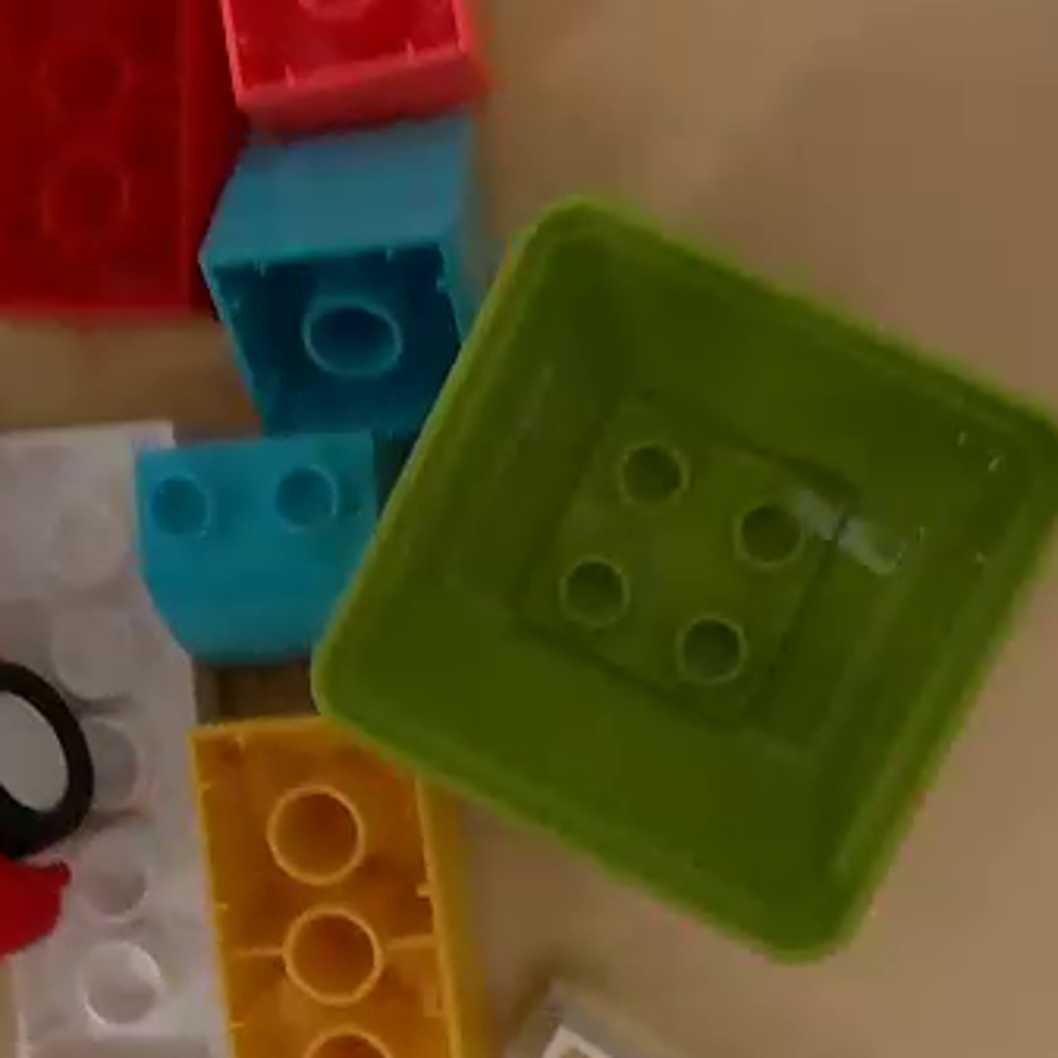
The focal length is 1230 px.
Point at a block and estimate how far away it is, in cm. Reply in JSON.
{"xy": [701, 560], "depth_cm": 15.9}
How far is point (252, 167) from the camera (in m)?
0.170
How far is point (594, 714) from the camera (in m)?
0.154
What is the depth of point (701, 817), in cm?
14.3
